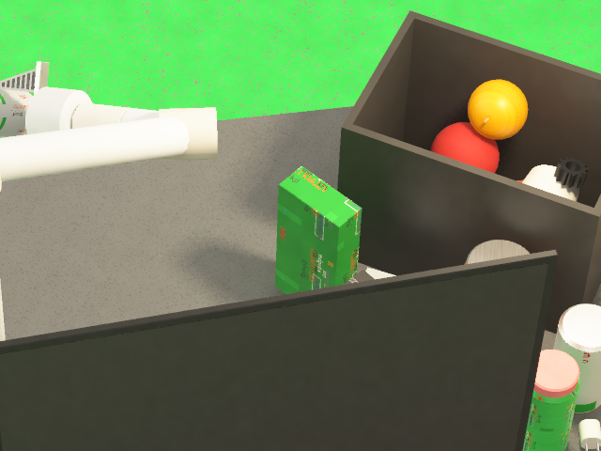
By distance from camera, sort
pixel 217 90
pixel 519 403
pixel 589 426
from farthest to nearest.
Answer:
pixel 217 90 → pixel 589 426 → pixel 519 403

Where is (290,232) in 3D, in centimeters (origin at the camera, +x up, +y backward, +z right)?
(-0.8, -255.5, -1.1)

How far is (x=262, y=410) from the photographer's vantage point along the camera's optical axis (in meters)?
2.24

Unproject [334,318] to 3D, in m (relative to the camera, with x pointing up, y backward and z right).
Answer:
(-0.087, -2.148, 0.032)

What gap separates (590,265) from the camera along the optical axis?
2.51 m

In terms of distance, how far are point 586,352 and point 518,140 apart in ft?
1.12

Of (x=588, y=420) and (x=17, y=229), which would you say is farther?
(x=17, y=229)

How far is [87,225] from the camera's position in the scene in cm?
270.3

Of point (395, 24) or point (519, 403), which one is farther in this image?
point (395, 24)

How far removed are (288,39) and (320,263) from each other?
1.34 metres

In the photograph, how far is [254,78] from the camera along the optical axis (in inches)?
149.07

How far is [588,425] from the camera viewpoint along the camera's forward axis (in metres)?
2.51

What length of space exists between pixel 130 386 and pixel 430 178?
0.51 metres

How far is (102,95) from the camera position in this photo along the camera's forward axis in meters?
3.75

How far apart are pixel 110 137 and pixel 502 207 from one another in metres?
0.47

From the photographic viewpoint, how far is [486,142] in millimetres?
2607

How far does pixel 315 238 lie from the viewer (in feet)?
8.28
